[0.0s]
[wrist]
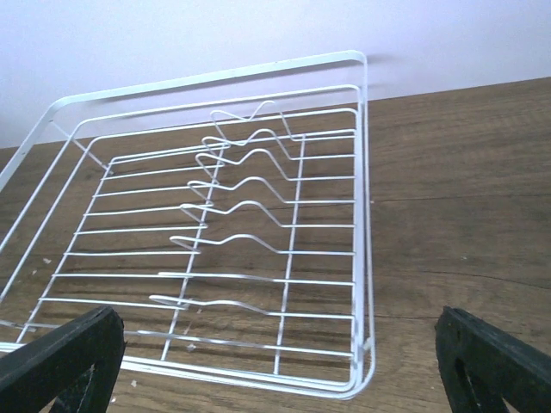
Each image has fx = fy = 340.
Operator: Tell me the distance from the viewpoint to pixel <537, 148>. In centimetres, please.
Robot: approximately 34.7 cm
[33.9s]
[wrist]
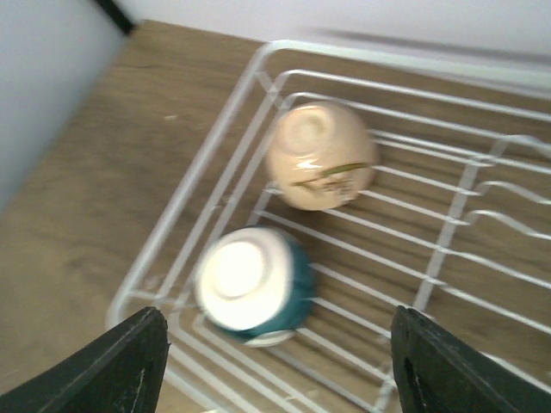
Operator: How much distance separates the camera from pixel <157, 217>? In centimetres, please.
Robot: approximately 44.9 cm
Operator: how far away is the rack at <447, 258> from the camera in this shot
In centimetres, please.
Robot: approximately 31.4 cm
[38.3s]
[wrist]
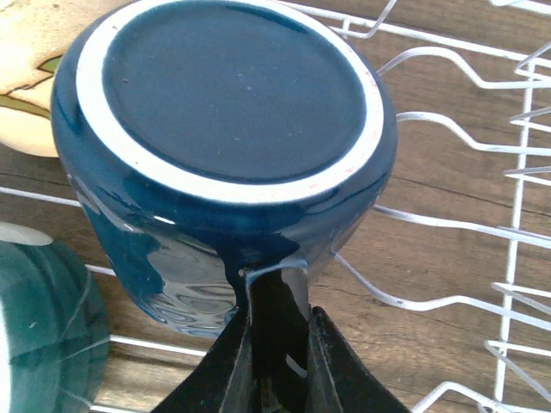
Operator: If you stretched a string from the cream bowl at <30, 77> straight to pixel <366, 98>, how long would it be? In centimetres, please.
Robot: approximately 12.1 cm
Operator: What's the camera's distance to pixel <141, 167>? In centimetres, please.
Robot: approximately 6.5 cm
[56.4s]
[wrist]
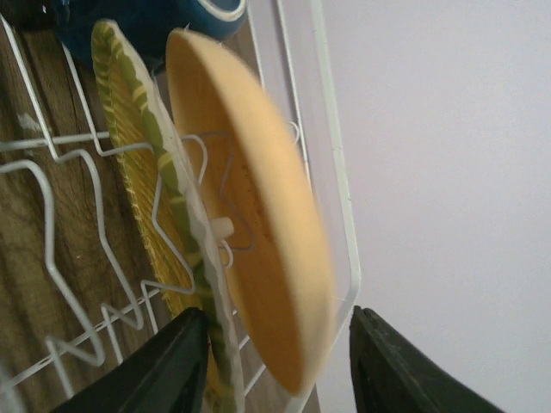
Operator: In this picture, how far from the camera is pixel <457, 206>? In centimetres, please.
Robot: approximately 35.9 cm
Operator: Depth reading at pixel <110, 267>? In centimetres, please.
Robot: approximately 22.7 cm
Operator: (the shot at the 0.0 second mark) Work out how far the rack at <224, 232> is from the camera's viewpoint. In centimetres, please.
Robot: approximately 39.4 cm
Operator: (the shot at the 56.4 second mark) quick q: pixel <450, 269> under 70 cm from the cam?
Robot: yes
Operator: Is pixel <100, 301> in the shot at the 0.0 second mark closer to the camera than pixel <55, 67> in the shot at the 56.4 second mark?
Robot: no
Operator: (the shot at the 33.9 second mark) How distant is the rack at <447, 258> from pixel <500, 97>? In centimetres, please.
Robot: approximately 18.4 cm
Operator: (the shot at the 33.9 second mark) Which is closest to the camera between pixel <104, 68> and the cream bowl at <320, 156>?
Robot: the cream bowl at <320, 156>
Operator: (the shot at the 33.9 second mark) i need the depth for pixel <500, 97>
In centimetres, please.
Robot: approximately 35.0 cm
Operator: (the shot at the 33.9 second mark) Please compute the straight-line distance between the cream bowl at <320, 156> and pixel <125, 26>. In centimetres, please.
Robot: approximately 58.1 cm
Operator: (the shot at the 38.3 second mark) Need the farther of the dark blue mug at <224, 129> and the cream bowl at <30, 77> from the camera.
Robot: the cream bowl
